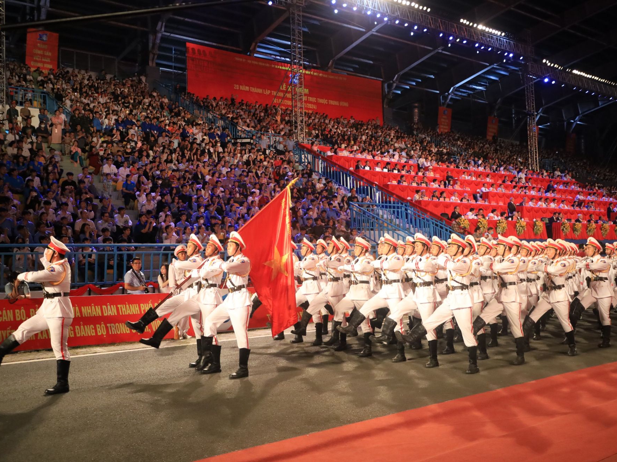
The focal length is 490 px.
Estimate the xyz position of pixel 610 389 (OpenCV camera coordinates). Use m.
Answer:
(3.82, 2.01, 6.28)

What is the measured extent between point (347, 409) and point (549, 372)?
3.63 meters

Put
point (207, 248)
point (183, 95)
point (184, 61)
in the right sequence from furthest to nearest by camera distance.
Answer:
point (184, 61) > point (183, 95) > point (207, 248)

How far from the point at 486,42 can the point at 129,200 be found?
22.4 metres

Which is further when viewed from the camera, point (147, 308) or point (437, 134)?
point (437, 134)

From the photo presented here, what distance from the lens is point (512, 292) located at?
27.3ft

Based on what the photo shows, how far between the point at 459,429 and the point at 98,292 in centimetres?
746

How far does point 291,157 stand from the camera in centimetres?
2021

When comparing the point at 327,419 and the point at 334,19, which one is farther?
the point at 334,19

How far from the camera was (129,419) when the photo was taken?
5094 mm

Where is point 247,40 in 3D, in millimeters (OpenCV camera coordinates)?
(-3415, -10744, 27609)

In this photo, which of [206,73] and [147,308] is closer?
[147,308]

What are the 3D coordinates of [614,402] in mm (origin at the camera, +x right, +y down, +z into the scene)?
(3499, 1965, 5689)

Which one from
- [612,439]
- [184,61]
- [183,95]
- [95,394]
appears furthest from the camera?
[184,61]

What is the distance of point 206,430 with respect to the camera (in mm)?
4775

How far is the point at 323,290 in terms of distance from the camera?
31.5ft

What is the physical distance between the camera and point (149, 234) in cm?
1156

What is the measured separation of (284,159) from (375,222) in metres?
5.31

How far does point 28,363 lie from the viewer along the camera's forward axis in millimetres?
7732

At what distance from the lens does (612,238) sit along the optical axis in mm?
23938

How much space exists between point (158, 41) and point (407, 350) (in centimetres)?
2213

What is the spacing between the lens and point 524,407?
5.58 metres

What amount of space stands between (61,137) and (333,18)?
17478mm
